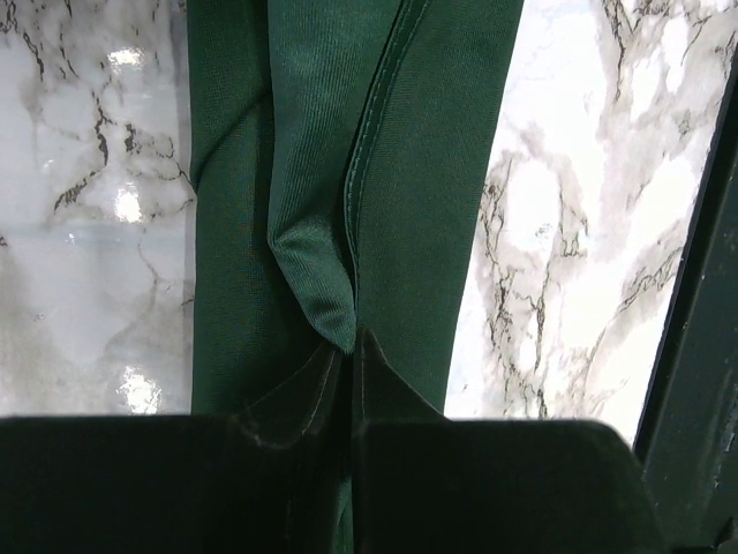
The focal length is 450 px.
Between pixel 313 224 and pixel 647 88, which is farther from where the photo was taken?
pixel 647 88

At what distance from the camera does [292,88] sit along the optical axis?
0.111 meters

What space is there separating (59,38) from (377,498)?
0.427 ft

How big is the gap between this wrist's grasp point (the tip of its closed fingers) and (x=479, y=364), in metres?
0.061

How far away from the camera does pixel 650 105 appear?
7.07 inches

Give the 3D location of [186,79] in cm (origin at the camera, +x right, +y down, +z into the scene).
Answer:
(-4.9, -5.4, 11.9)

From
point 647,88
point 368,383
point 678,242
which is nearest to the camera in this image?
point 368,383

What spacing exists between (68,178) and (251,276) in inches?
2.07

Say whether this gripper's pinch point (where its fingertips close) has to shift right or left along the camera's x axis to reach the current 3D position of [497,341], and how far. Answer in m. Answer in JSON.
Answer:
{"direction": "right", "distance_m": 0.057}

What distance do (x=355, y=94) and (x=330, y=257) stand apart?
0.044 m

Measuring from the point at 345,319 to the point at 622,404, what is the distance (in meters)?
0.172

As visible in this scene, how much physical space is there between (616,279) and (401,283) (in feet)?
0.369

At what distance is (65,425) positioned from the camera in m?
0.034

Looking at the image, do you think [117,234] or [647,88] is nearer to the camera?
[117,234]

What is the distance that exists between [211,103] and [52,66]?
3.7cm

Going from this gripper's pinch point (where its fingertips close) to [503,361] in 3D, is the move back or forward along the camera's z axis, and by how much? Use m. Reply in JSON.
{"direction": "forward", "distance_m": 0.037}

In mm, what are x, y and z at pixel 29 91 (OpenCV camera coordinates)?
(-83, -46, 108)

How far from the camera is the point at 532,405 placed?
0.199m

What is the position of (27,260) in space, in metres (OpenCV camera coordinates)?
(-0.090, -0.006, 0.117)

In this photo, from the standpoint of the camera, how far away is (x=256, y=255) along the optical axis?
0.413 ft

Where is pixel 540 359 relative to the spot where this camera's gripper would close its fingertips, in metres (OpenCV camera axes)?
(0.079, 0.014, 0.045)

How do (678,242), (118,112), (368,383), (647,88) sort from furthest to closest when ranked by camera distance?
(678,242), (647,88), (118,112), (368,383)

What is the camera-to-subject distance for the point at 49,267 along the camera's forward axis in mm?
119

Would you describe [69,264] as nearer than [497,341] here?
Yes

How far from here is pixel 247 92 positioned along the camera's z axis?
115 millimetres

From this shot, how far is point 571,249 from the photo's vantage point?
184mm

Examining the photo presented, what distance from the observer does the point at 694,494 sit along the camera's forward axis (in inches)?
10.51
